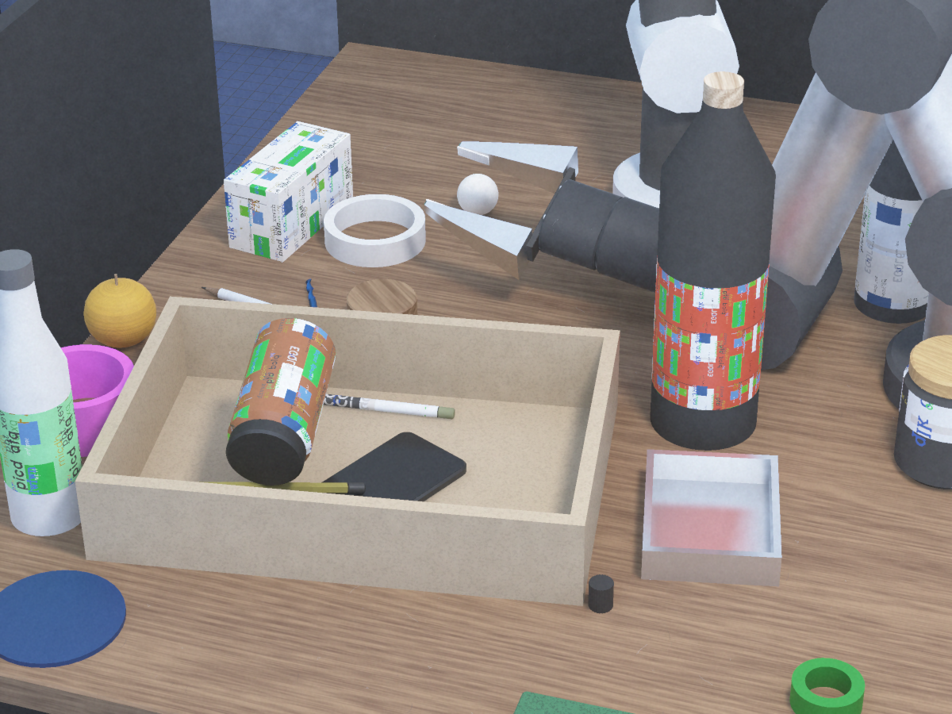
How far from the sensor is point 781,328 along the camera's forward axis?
5.860 feet

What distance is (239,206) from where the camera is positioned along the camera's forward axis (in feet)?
6.464

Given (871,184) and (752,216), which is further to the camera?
(871,184)

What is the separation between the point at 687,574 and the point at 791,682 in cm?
14.3

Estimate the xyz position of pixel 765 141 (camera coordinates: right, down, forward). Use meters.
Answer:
(0.295, -0.219, 2.170)

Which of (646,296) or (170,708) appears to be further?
(646,296)

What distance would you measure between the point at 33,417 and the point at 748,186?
1.844 feet

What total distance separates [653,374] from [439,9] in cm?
72.4

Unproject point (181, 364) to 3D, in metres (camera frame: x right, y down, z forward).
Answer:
(-0.249, 0.006, 1.800)

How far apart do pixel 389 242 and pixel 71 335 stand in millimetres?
449

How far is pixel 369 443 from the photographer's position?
1738 millimetres

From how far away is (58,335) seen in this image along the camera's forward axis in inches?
86.96

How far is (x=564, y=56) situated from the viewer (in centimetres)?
229.7

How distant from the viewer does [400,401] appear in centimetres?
178.6

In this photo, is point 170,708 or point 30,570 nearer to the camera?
point 170,708

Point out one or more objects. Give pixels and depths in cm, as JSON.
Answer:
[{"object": "tray", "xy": [712, 518], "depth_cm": 165.1}]

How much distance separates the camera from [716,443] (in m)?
1.726

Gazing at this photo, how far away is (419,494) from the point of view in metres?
1.666
